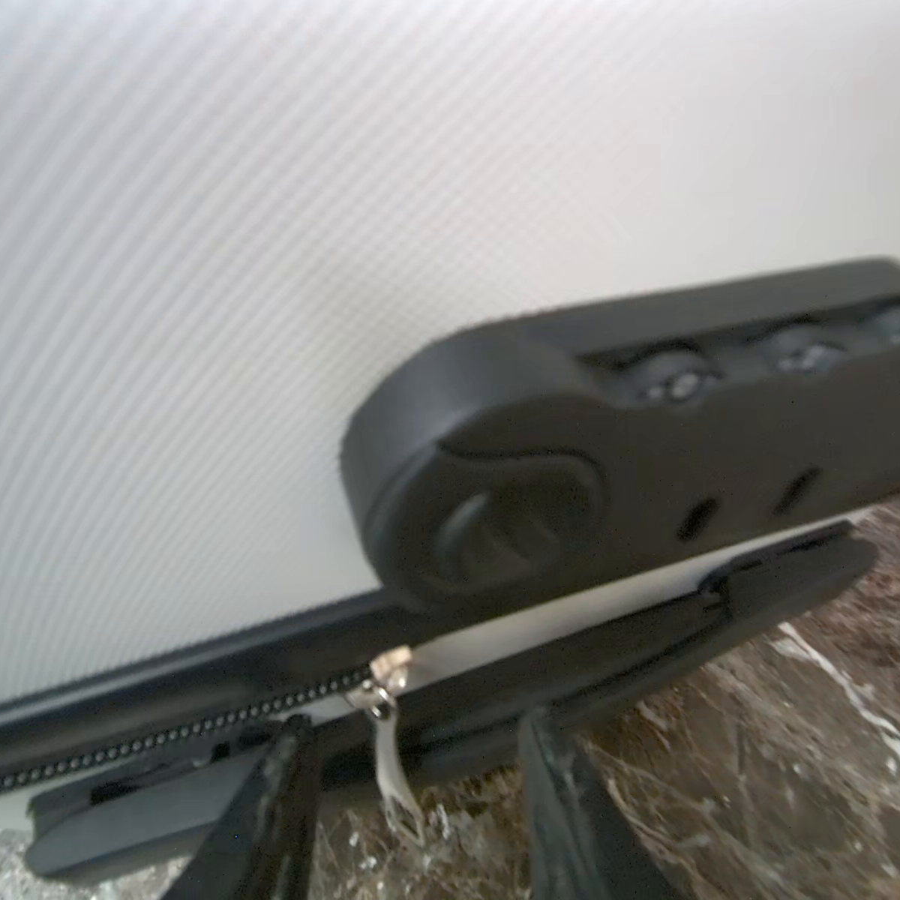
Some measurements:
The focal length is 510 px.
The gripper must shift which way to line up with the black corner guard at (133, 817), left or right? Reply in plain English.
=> Relative to my fingers, the black corner guard at (133, 817) is on my left.
